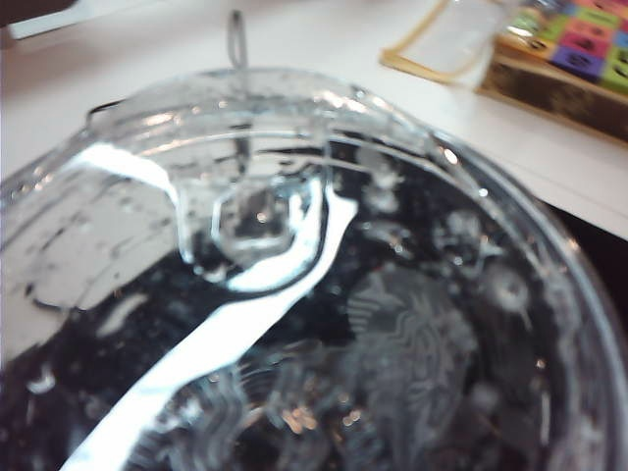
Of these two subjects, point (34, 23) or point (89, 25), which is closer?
point (34, 23)

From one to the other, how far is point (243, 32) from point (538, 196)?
381 mm

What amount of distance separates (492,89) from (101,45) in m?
0.427

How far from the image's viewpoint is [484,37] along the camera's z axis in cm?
61.1

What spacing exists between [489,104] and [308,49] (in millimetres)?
216

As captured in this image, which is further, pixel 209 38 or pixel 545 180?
pixel 209 38

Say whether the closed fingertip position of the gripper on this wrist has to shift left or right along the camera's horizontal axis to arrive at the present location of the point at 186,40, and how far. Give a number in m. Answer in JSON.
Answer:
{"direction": "left", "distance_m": 0.146}

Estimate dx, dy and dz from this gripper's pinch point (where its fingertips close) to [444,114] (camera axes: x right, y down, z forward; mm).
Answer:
(135, -163, 363)

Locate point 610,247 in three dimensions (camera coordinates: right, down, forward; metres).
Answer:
(0.218, 0.008, 0.338)

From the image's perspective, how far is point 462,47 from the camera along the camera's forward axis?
582 mm

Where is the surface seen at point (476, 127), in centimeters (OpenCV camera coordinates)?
(15.4, -11.0, 44.7)

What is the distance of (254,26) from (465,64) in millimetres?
264

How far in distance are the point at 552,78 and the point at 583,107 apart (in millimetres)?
43

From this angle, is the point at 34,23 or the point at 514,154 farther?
the point at 34,23

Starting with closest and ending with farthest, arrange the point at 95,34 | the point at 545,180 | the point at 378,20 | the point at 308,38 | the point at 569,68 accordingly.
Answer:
the point at 545,180, the point at 569,68, the point at 95,34, the point at 308,38, the point at 378,20

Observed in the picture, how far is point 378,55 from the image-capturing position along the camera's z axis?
53.8 centimetres

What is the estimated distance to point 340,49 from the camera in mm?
538

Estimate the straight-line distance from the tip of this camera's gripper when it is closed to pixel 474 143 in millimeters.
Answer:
385

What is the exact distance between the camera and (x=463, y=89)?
499 millimetres

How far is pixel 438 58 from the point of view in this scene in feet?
1.807

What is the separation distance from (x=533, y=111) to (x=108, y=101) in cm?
42.7

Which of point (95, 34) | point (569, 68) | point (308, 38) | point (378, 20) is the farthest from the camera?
point (378, 20)

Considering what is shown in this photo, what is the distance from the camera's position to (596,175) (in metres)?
0.410

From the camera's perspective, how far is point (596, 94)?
0.441 metres

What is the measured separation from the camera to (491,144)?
42.8cm

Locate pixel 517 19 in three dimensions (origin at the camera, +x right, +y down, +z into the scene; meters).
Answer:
(0.218, -0.243, 0.501)
